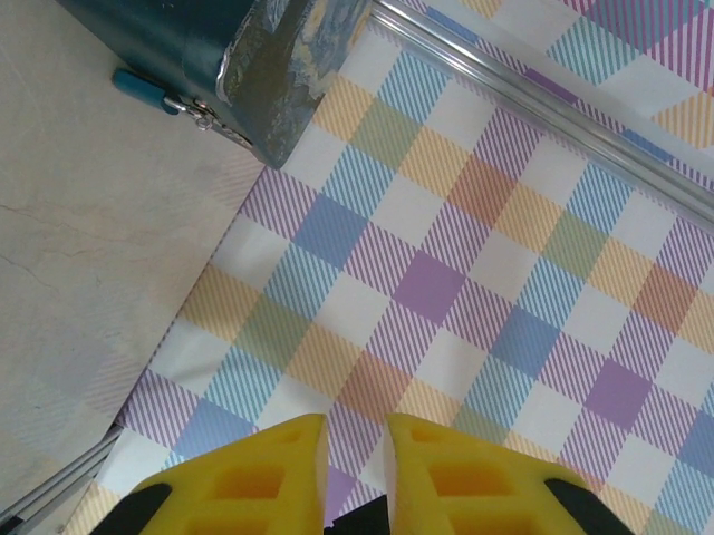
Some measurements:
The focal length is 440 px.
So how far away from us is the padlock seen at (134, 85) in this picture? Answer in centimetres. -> About 21 centimetres.
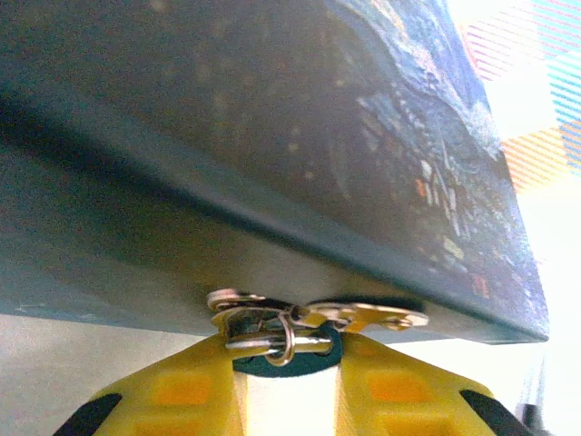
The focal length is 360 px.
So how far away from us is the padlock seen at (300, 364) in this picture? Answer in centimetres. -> About 8 centimetres.
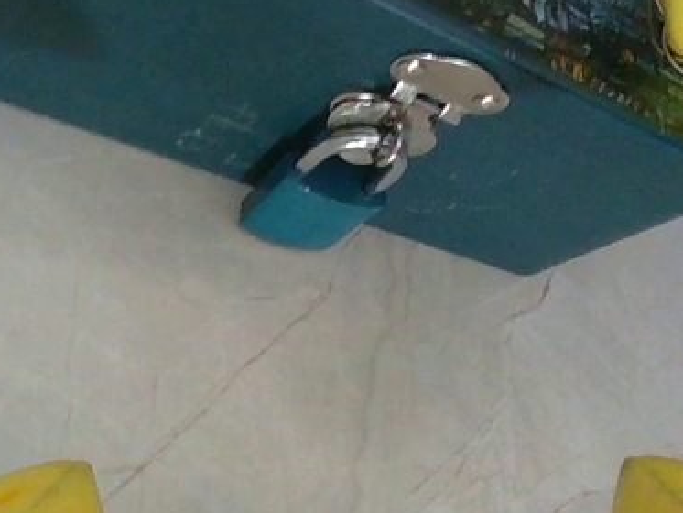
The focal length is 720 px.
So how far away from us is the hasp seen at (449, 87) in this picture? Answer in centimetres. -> About 12 centimetres.
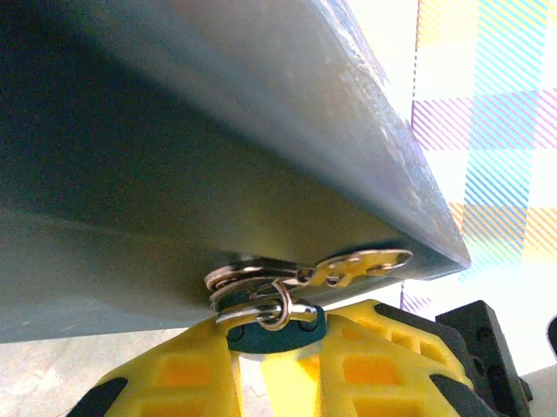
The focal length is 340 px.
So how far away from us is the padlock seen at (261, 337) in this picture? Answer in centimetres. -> About 8 centimetres.
